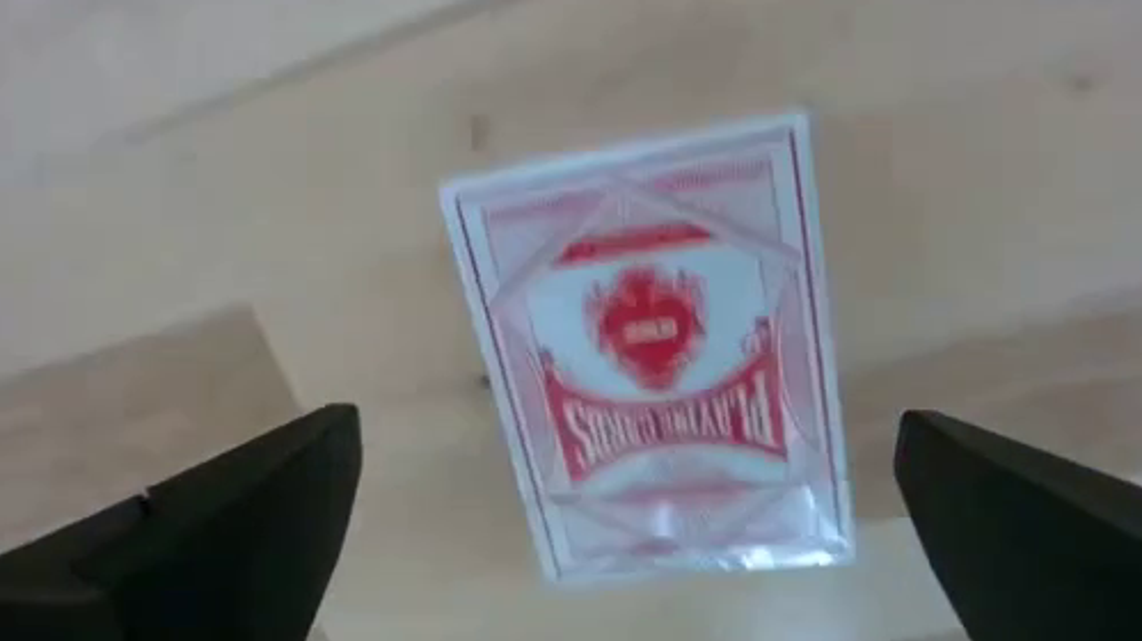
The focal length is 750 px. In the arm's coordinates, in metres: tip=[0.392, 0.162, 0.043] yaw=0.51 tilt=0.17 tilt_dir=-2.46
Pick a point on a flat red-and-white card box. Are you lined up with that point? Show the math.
Flat red-and-white card box: at (655, 346)
Where the gripper would land: (658, 306)
Offset right in the image ~ -0.001 m
Offset up in the image ~ -0.010 m
Image right, in the arm's axes = (cos(yaw), sin(yaw)) = (cos(0.51), sin(0.51)) = (0.873, 0.488)
Image up, in the arm's axes = (-sin(yaw), cos(yaw)) = (-0.488, 0.873)
Move = offset right * image right + offset up * image up = -0.001 * (0.873, 0.488) + (-0.010) * (-0.488, 0.873) = (0.004, -0.009) m
New position = tip + move = (0.392, 0.162) + (0.004, -0.009) = (0.396, 0.153) m
Length of the move = sqrt(0.004**2 + (-0.009)**2) = 0.010 m
Lined up (within 0.02 m)? 0.010 < 0.02, so yes
